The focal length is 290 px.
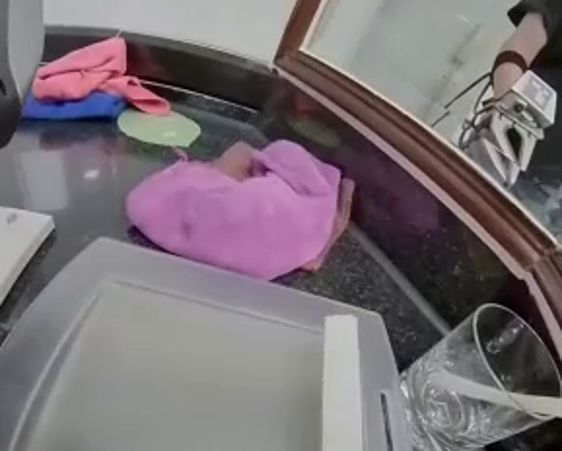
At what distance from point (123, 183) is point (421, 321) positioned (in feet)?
1.030

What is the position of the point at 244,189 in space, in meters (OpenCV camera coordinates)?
(-0.030, -0.029, 0.248)

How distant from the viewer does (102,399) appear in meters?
0.103

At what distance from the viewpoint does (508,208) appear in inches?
7.54

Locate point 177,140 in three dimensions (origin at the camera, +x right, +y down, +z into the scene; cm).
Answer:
(-12.7, -10.7, 38.1)

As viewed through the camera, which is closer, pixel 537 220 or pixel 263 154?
pixel 537 220

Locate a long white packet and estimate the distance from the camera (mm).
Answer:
(343, 405), 99 mm

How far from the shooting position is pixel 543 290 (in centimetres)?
15.4

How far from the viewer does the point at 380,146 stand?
0.933 ft

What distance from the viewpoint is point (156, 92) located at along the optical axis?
44.2cm

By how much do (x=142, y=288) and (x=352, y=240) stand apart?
217mm

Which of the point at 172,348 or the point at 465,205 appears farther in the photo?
the point at 465,205

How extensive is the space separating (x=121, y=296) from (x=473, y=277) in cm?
25.7

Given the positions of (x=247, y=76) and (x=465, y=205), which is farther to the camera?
(x=247, y=76)

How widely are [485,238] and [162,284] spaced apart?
0.234 m

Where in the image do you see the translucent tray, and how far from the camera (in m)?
[158,387], 0.113 m

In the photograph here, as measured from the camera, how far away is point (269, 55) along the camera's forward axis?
400mm

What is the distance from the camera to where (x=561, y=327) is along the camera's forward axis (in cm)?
12.6

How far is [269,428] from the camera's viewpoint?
4.22 inches
